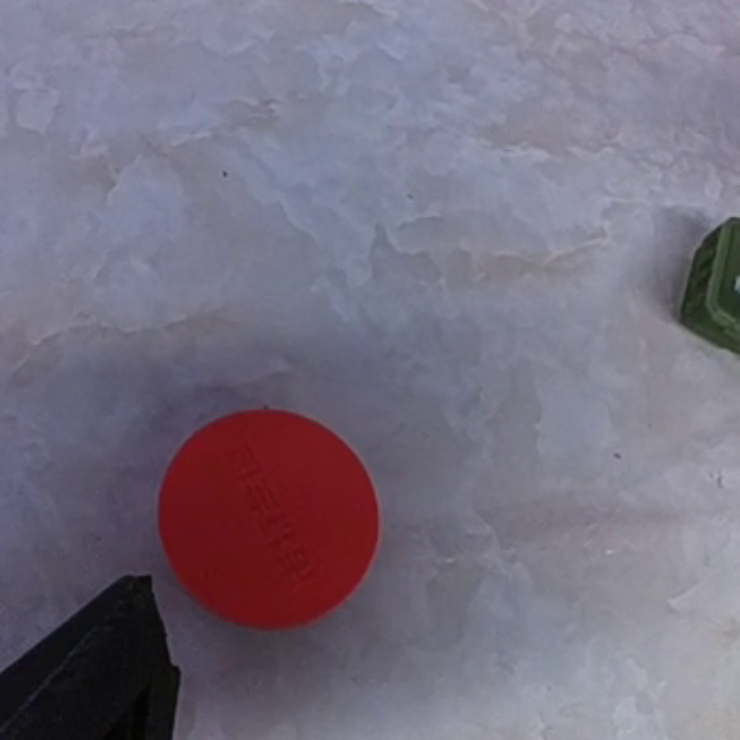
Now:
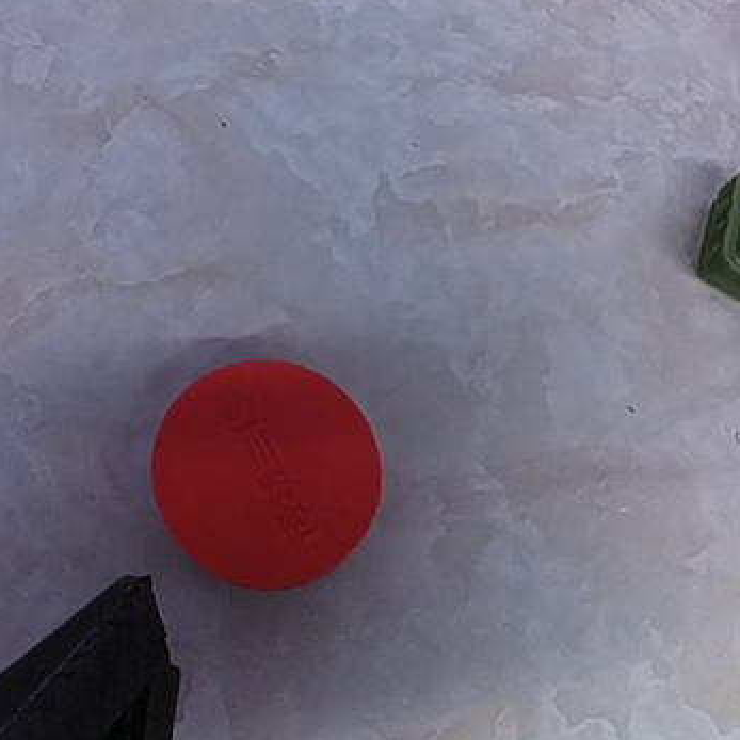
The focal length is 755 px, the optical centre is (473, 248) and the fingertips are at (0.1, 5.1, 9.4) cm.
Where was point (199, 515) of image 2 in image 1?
[204, 558]
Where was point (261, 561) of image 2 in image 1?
[263, 603]
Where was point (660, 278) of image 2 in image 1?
[646, 327]
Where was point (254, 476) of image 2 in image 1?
[257, 522]
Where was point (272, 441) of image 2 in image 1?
[273, 488]
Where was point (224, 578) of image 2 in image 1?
[227, 618]
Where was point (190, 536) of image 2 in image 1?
[194, 578]
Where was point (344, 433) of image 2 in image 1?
[342, 481]
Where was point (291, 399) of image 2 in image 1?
[291, 448]
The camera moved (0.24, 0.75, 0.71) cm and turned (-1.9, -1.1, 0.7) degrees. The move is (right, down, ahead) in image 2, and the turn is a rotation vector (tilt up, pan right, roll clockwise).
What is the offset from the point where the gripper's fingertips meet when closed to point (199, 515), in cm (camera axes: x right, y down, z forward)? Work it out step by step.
In image 1: (204, 558)
Lens distortion: too large to triangulate
Depth by eye ≈ 14.6 cm
Right of the camera ≈ -5.8 cm
Down from the camera ≈ 5.6 cm
From the fingertips = (right, down, depth) − fingertips = (-5.8, 5.6, 14.6) − (0.1, 5.1, 9.4) = (-5.9, 0.5, 5.2) cm
Between the fingers? no
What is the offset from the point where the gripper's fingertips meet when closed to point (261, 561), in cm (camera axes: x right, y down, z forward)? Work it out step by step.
In image 1: (263, 603)
Lens distortion: too large to triangulate
Depth by eye ≈ 14.5 cm
Right of the camera ≈ -4.5 cm
Down from the camera ≈ 6.6 cm
From the fingertips = (right, down, depth) − fingertips = (-4.5, 6.6, 14.5) − (0.1, 5.1, 9.4) = (-4.6, 1.5, 5.1) cm
Between the fingers? no
